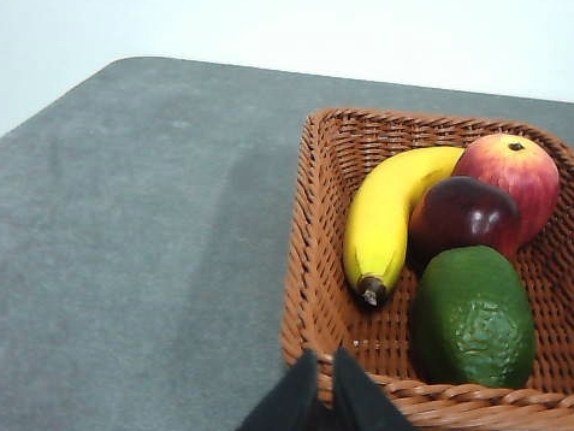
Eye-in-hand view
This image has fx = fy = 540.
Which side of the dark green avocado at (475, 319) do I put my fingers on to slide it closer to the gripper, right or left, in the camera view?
Right
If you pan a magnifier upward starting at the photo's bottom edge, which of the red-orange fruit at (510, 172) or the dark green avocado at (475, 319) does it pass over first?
The dark green avocado
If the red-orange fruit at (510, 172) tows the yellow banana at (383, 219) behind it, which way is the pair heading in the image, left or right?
Right
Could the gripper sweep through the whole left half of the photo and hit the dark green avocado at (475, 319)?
No
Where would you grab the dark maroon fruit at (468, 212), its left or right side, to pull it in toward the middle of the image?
Left
